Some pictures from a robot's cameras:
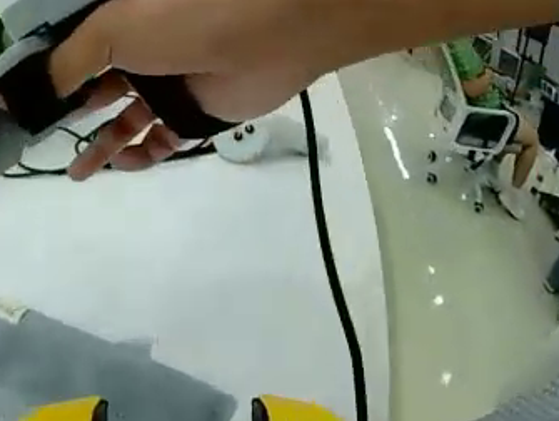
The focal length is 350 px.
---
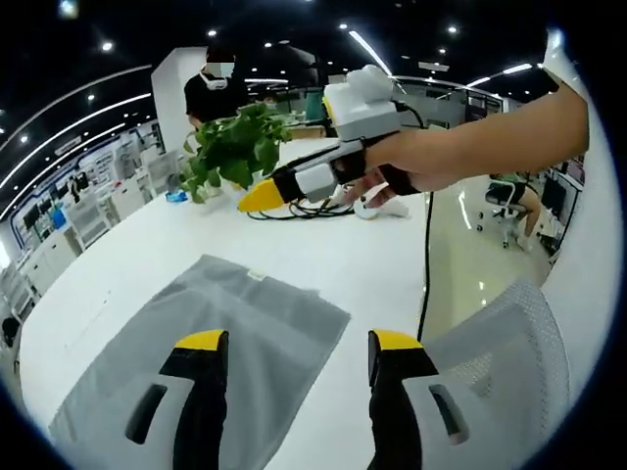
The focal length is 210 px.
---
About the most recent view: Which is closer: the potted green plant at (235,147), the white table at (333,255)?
The white table
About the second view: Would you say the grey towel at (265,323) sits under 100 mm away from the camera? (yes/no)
No
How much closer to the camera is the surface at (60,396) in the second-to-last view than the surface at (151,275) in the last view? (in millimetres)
225 mm
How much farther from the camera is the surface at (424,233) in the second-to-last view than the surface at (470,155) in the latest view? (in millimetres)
1902 mm
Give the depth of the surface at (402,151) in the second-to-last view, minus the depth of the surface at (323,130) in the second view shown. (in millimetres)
944 mm
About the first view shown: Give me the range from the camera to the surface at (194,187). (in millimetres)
~348 mm
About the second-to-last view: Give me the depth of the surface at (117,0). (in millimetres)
~107 mm
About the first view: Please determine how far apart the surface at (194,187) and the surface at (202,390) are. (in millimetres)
~211 mm
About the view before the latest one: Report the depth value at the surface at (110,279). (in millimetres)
~241 mm
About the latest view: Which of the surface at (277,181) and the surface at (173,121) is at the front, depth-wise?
The surface at (277,181)
